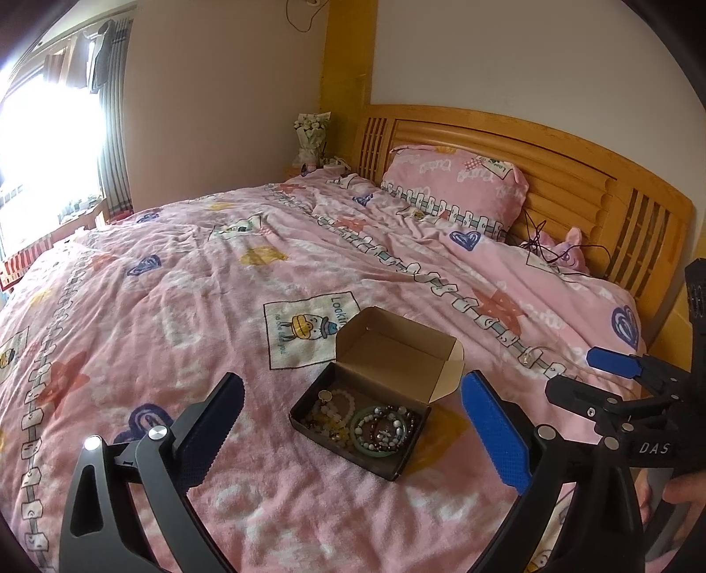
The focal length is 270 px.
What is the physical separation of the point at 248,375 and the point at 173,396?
12.5 centimetres

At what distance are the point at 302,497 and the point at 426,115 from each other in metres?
1.46

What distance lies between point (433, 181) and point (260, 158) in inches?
52.03

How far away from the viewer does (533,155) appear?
72.2 cm

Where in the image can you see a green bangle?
[388, 450]

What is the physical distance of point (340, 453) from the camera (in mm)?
290

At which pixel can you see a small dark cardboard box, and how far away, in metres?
(309, 421), 0.324 metres

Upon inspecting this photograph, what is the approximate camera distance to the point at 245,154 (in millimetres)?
1616

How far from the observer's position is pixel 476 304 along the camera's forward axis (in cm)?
57.3

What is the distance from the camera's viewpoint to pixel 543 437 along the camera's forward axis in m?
0.06

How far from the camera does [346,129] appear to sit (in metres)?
1.56

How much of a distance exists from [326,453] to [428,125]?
4.466 ft

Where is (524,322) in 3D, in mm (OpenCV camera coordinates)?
(390, 42, 521)

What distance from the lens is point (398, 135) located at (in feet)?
4.04

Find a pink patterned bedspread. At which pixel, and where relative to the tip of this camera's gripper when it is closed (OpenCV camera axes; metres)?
[177, 309], offset (-0.360, -0.023, 0.348)

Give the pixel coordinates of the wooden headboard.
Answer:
(574,176)

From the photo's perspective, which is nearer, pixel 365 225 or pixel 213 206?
pixel 365 225

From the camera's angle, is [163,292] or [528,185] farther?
[528,185]

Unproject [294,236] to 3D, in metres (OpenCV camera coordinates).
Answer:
(-0.171, -0.203, 0.793)

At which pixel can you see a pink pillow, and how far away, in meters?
(455, 185), 0.940 meters

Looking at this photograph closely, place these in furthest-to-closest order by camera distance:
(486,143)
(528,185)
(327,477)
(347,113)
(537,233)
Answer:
(347,113)
(486,143)
(528,185)
(537,233)
(327,477)

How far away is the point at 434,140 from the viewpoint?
106.8 cm
